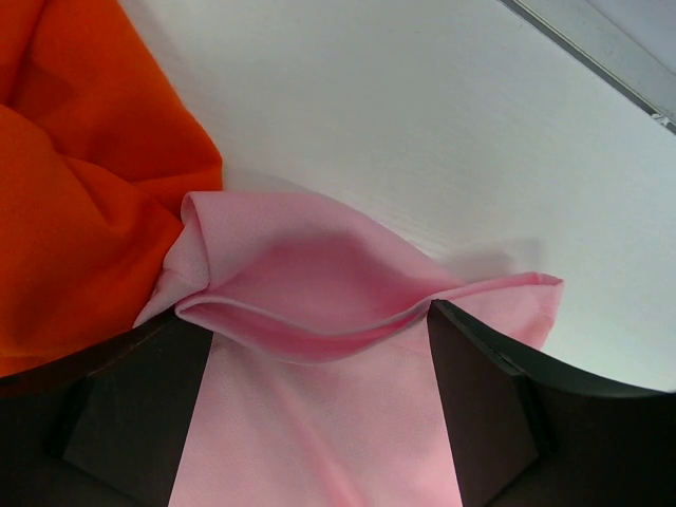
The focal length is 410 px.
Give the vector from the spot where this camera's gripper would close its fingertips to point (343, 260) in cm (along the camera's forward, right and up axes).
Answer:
(0.1, 0.9, 1.7)

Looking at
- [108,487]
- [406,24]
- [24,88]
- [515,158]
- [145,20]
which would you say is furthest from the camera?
[515,158]

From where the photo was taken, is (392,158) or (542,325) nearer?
(392,158)

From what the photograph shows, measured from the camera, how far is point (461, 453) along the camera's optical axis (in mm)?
110

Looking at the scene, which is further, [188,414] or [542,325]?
[542,325]

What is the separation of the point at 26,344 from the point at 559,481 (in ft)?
0.375

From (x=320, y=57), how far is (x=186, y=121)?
53 millimetres

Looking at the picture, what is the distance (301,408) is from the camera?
15.5 cm

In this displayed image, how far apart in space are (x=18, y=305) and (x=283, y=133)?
9.3 cm

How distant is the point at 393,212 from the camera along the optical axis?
16.3cm

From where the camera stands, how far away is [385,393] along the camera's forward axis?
0.546 feet

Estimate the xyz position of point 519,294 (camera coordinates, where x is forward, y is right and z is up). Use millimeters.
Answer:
(175, 79, -14)

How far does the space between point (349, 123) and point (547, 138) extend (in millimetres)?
92

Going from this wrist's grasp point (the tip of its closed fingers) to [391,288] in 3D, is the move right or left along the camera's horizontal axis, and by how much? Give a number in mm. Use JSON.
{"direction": "right", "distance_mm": 27}

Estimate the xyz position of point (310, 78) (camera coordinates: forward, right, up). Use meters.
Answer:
(0.144, -0.008, 0.064)

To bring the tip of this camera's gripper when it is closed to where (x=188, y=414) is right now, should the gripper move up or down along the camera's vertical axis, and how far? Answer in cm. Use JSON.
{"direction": "down", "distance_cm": 3.0}

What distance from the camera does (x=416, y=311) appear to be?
0.519 feet

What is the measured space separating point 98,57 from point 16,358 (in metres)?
0.080

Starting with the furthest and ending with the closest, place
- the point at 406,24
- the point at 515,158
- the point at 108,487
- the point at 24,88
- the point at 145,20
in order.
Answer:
the point at 515,158, the point at 406,24, the point at 145,20, the point at 24,88, the point at 108,487

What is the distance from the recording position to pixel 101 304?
109mm

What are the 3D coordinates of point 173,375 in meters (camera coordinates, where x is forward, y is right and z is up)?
(0.115, -0.045, -0.032)

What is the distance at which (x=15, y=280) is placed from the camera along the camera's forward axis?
9.1cm

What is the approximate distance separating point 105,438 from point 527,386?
82 millimetres

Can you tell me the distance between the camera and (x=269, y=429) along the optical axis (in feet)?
0.503

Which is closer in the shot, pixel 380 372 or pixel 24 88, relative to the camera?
pixel 24 88

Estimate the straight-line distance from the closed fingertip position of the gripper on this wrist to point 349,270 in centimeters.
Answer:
1.7

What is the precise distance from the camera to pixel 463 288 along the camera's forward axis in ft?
0.545
